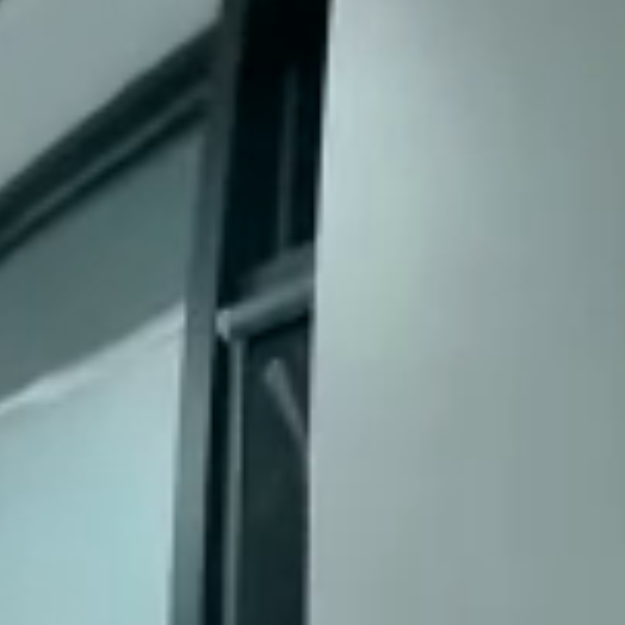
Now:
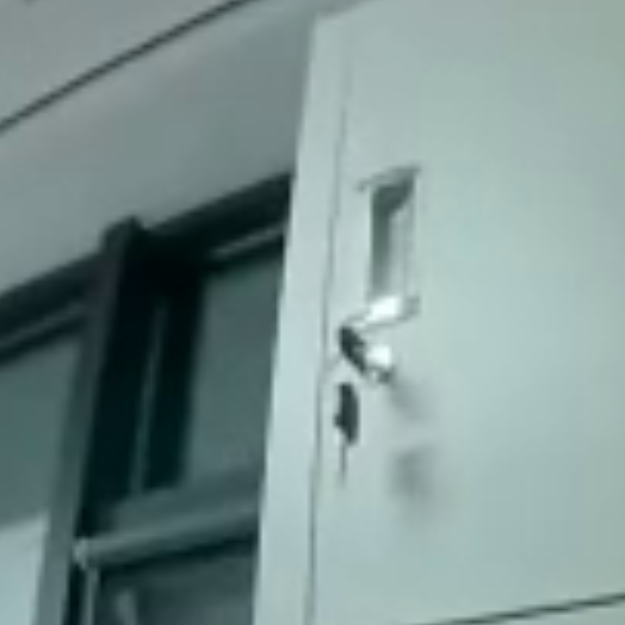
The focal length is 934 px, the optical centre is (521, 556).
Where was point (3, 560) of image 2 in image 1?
[146, 356]
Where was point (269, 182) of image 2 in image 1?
out of view
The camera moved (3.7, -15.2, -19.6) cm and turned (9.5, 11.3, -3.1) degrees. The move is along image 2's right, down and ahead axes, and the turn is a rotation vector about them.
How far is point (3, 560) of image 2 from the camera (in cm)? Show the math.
Match in image 1: (146, 356)
Lens distortion: too large to triangulate
Estimated depth ≈ 167.8 cm
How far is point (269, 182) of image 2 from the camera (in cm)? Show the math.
Match in image 1: out of view, so can't triangulate
Estimated depth ≈ 169.3 cm
